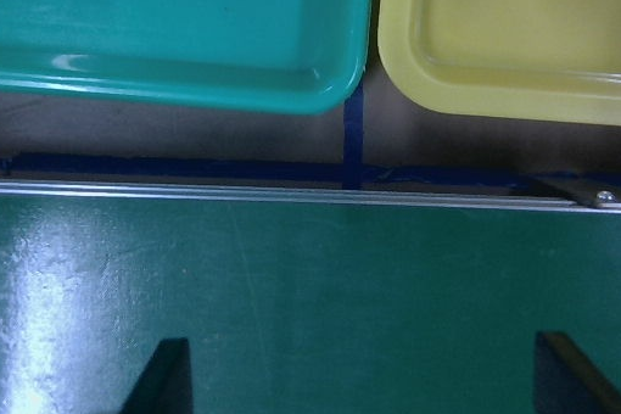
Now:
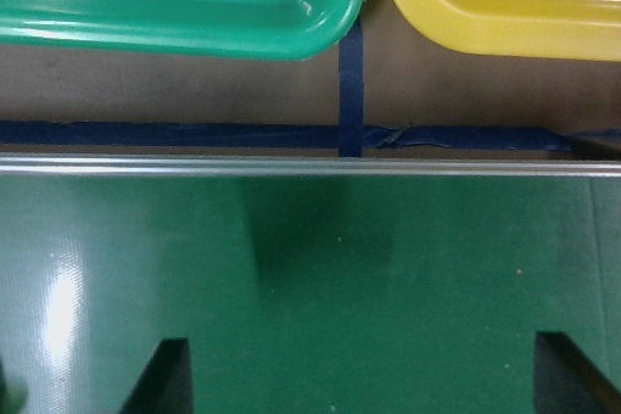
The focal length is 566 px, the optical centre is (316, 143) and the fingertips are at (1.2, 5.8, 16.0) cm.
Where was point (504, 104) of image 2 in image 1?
[474, 150]
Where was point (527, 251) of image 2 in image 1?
[491, 269]
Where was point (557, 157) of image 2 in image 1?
[514, 193]
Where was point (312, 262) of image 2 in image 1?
[315, 274]
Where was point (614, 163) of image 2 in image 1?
[552, 200]
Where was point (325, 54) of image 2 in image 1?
[333, 109]
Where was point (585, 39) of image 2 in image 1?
[536, 104]
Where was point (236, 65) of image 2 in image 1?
[263, 116]
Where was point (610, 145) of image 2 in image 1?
[555, 185]
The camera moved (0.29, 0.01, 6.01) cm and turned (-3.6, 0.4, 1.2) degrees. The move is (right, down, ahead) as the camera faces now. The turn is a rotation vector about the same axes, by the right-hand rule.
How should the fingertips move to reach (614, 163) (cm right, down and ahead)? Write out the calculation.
Same point in image 1: (552, 200)
Lens distortion: small
With the camera's turn undone = (552, 200) rotated by (3.6, -0.4, -1.2) degrees = (547, 159)
Disparity in x = 547 − 614 = -67 px
Pixels from centre = 547 − 316 = 231 px
Depth = (focal length × move right − pixels from centre × move ahead) ÷ disparity = (566 × 0.29 − 231 × 6.01) ÷ (-67) = (164.14 − 1388.31) ÷ (-67) = -1224.17 ÷ (-67) = 18.3 cm
Right of the camera = (x − centre x) × depth ÷ focal length = (614 − 316) × 18.3 ÷ 566 = 9.6 cm
Down from the camera = (y − centre y) × depth ÷ focal length = (163 − 143) × 18.3 ÷ 566 = 0.6 cm
Offset = (right, down, depth) − fingertips = (9.6, 0.6, 18.3) − (1.2, 5.8, 16.0) = (8.4, -5.2, 2.3) cm
Would closing now pinch that exact spot? no
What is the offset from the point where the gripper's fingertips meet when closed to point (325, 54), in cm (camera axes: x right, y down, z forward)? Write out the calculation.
Same point in image 1: (333, 109)
Lens distortion: small
With the camera's turn undone = (333, 109) rotated by (3.6, -0.4, -1.2) degrees = (328, 73)
Disparity in y = 73 − 54 = 19 px
Pixels from centre = 73 − 143 = -70 px
Depth = (focal length × move down − pixels from centre × move ahead) ÷ disparity = (566 × 0.01 − (-70) × 6.01) ÷ 19 = (5.66 − (-420.7)) ÷ 19 = 426.36 ÷ 19 = 22.4 cm
Right of the camera = (x − centre x) × depth ÷ focal length = (325 − 316) × 22.4 ÷ 566 = 0.4 cm
Down from the camera = (y − centre y) × depth ÷ focal length = (54 − 143) × 22.4 ÷ 566 = -3.5 cm
Offset = (right, down, depth) − fingertips = (0.4, -3.5, 22.4) − (1.2, 5.8, 16.0) = (-0.8, -9.3, 6.4) cm
Would closing now pinch that exact spot? no
